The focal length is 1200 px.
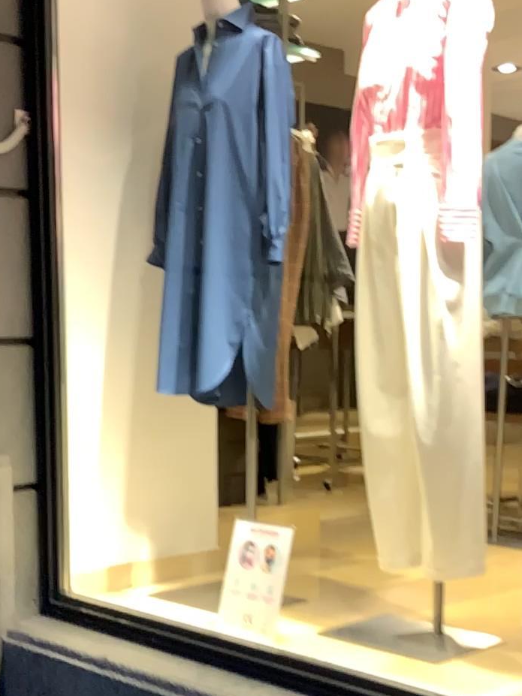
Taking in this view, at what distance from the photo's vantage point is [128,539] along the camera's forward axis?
3.75 m

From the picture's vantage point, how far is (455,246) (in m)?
2.85

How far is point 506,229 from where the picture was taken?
4.46 metres

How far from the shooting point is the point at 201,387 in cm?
340

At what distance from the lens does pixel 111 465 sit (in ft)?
12.1

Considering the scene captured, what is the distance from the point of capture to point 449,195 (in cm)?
285

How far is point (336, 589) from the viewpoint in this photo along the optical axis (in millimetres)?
3535

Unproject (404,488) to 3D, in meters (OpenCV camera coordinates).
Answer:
(0.37, 0.36, 3.03)

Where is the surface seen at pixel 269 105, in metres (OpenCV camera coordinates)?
(0.02, -0.65, 3.32)

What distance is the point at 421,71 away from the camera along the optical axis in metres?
2.90

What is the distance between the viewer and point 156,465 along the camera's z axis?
149 inches

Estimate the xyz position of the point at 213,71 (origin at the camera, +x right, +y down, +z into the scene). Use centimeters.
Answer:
(-13, -76, 342)
